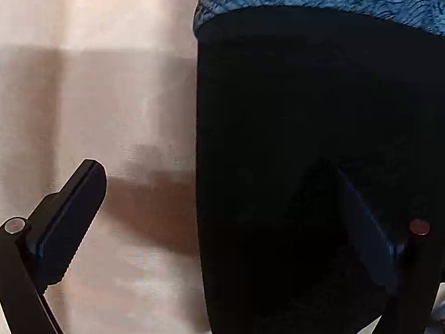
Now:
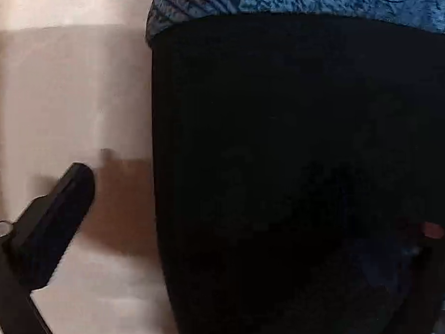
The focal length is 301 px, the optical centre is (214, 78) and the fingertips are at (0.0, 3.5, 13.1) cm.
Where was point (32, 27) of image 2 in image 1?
[90, 36]
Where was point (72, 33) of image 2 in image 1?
[125, 41]
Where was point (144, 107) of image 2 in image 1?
[187, 105]
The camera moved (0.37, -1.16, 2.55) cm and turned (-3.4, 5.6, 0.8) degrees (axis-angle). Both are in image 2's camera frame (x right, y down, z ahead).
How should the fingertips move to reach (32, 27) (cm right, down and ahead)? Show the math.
In image 1: (90, 36)
Lens distortion: too large to triangulate
Estimated depth: about 12.7 cm
Right of the camera: about -8.9 cm
Down from the camera: about -2.5 cm
Offset = (right, down, depth) - fingertips = (-8.9, -2.5, 12.7) - (0.0, 3.5, 13.1) = (-8.9, -6.0, -0.4) cm
Between the fingers? no
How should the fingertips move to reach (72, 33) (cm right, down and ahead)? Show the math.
In image 1: (125, 41)
Lens distortion: too large to triangulate
Estimated depth: about 13.3 cm
Right of the camera: about -6.9 cm
Down from the camera: about -2.2 cm
Offset = (right, down, depth) - fingertips = (-6.9, -2.2, 13.3) - (0.0, 3.5, 13.1) = (-6.9, -5.7, 0.2) cm
Between the fingers? no
